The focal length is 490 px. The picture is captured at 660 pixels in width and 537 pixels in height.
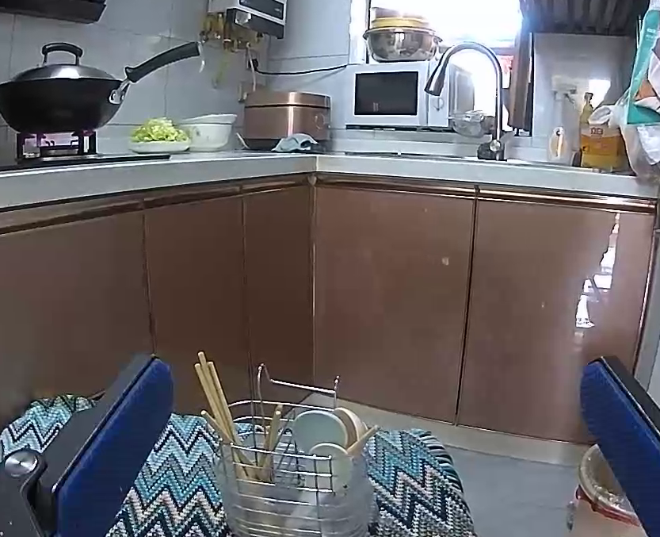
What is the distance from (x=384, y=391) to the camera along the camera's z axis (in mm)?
1382

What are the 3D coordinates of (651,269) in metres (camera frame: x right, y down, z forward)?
(0.752, 0.018, 0.967)

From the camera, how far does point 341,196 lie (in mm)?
1299

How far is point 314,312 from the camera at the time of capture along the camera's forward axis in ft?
4.671

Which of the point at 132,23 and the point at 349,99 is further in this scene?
the point at 349,99

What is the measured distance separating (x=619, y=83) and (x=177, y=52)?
1.375 m

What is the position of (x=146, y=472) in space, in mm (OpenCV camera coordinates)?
(-229, 254, 537)

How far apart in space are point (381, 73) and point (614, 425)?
1.782m

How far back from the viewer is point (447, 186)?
3.805 ft

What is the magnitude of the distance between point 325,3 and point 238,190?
116.5cm

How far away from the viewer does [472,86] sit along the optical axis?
1.557 meters

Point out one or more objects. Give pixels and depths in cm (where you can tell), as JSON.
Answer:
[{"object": "small bin", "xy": [610, 533], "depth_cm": 67.0}, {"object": "wire utensil basket", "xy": [299, 493]}]

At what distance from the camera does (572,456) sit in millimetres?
1163

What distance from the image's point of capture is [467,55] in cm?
153.3

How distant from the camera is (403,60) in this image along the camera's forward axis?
1658 mm

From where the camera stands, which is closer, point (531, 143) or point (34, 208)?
point (34, 208)

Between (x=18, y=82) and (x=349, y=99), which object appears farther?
(x=349, y=99)

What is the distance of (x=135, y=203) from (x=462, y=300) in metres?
0.815
